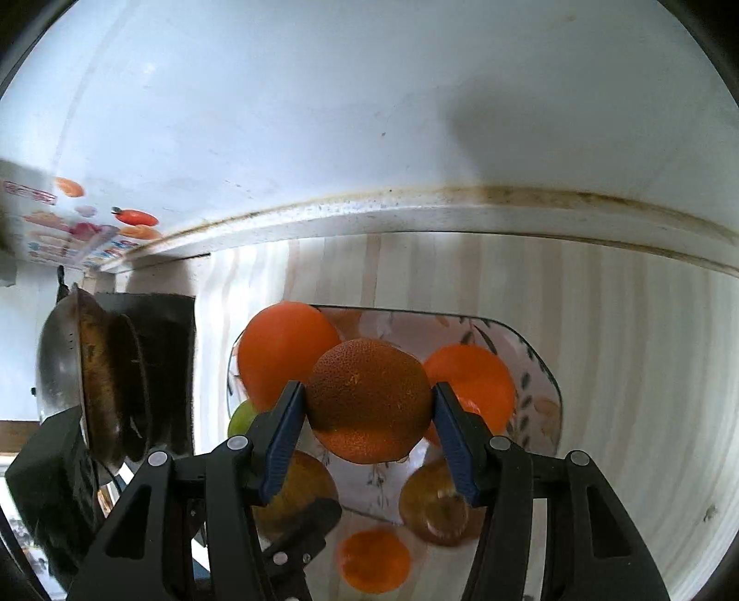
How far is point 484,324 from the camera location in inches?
6.65

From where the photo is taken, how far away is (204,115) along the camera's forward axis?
10.0 centimetres

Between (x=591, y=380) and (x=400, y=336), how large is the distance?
149 millimetres

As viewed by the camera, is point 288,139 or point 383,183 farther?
point 383,183

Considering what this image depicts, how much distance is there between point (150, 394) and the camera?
29.5cm

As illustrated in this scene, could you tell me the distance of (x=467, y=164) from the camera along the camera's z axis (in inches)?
5.47

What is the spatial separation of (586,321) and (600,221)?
7.2 centimetres

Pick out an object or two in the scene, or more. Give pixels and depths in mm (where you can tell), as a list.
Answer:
- wok [93, 393]
- dark orange [370, 402]: 94 mm
- white wall [370, 116]: 109 mm

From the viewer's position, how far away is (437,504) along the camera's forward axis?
13.1 centimetres

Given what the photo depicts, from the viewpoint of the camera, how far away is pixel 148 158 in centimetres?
12.7

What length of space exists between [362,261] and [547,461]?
0.201 m

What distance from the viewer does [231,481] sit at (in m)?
0.055

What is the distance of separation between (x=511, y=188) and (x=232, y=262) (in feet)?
0.940

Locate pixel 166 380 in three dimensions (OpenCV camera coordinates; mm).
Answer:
(-294, 96, 336)

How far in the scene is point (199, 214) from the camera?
0.236 m

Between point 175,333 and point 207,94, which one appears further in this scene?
point 175,333

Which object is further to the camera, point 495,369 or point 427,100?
point 495,369

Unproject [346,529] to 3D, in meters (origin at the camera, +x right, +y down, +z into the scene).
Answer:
(-0.020, 0.203, 0.214)
